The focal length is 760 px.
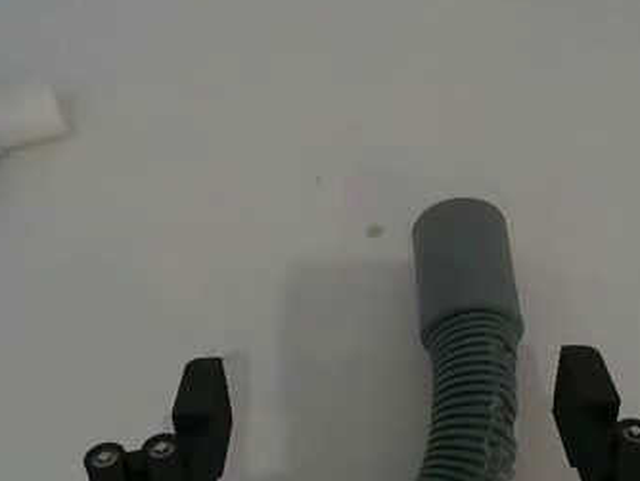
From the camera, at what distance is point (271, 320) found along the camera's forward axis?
23.1 centimetres

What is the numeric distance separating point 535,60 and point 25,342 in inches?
8.12

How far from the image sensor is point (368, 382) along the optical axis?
21.5 centimetres

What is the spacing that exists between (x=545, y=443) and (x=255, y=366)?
8.5cm

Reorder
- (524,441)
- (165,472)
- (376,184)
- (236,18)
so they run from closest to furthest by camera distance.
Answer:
(165,472)
(524,441)
(376,184)
(236,18)

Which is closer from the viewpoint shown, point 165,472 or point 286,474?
point 165,472

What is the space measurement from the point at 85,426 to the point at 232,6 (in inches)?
7.40

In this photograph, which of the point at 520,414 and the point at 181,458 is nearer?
the point at 181,458

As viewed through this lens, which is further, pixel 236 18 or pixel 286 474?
pixel 236 18

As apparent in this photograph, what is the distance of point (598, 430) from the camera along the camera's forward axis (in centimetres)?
15.2

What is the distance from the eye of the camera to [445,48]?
0.297m

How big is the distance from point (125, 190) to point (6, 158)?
0.161 feet

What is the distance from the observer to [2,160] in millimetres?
280

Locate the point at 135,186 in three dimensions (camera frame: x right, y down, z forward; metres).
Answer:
(-0.064, -0.018, 0.268)

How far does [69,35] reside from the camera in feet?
1.051

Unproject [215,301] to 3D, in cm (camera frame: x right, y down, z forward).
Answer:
(-3.2, 2.0, 23.7)

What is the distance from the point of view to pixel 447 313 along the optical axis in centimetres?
18.2

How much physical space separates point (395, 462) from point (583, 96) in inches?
6.10

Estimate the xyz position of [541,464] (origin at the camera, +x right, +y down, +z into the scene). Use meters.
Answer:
(0.059, 0.060, 0.195)

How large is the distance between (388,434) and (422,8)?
0.185 m

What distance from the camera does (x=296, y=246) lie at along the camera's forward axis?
0.811ft

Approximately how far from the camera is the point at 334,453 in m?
0.203

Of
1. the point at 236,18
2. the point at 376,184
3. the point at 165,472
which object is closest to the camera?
the point at 165,472
